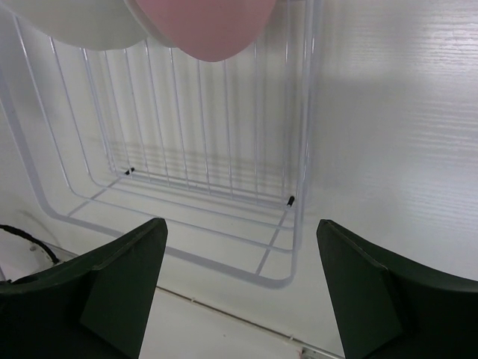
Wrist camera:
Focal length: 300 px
Along where the gripper points, the separation between its tips and the pink plate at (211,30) is 8.0 centimeters.
In the gripper's forward direction, the gap from the tips to the dish rack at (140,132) measures 21.4 centimeters.
The horizontal offset in the image from the tool tip to the pink plate is 1.4 centimeters to the left.
